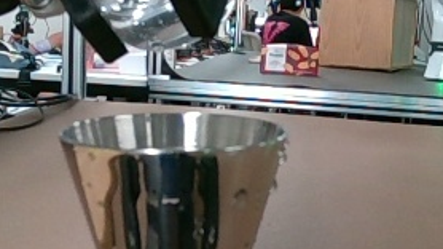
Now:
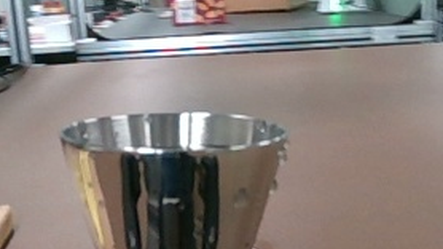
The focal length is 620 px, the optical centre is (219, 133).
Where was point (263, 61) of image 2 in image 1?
[352, 131]
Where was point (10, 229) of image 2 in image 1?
out of view
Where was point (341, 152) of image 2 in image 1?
out of view
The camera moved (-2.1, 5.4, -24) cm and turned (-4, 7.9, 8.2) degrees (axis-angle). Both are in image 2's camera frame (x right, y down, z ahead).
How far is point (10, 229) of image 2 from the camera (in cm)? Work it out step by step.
Same point in image 1: out of view, so can't triangulate
Depth by eye ≈ 46.7 cm
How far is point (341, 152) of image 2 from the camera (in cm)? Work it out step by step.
Same point in image 1: out of view, so can't triangulate
Depth by eye ≈ 63.3 cm
